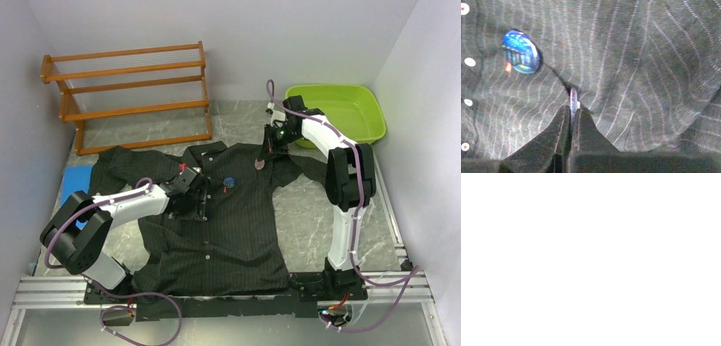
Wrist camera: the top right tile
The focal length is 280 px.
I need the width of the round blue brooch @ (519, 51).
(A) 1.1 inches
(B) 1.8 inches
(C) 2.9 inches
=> (B) 1.8 inches
